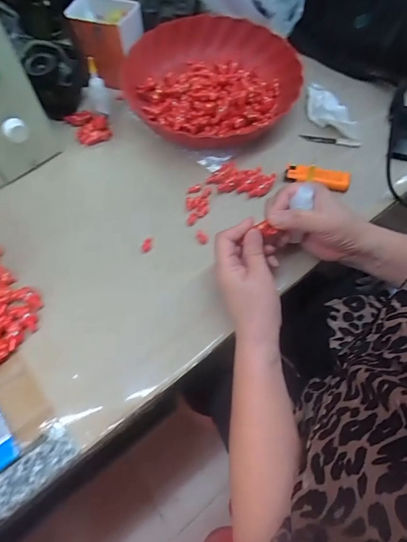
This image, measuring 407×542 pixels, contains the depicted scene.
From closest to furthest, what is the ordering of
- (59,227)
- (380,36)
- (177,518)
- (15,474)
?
(15,474) < (59,227) < (380,36) < (177,518)

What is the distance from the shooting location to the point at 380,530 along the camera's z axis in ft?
0.671

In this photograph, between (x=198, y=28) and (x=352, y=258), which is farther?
(x=198, y=28)

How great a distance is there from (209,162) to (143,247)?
0.151 m

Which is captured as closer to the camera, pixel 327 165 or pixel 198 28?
pixel 327 165

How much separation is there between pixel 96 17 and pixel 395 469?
66.4cm

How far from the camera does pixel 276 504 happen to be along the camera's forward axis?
0.315 m

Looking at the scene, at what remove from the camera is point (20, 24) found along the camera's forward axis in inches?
23.76

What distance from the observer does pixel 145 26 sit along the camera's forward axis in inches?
22.62

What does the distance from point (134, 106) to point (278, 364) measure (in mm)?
408

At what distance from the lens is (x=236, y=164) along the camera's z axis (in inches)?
19.84

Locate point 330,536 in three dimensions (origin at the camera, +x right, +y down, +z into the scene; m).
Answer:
(0.076, 0.160, 0.223)

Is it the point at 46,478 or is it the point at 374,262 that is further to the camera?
the point at 374,262

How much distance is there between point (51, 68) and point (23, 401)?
1.403 feet

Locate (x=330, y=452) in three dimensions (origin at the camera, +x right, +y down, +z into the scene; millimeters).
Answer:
(92, 132, 269)

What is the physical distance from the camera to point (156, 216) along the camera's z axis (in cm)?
49.2

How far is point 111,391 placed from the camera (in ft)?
1.259

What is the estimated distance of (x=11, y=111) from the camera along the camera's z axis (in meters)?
0.444

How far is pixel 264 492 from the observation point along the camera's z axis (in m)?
0.320

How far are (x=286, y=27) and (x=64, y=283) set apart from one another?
510 mm

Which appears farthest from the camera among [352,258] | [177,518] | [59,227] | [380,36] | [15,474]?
[177,518]

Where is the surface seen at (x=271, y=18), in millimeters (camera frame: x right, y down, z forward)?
(105, -391, 573)

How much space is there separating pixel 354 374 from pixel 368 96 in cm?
45.1
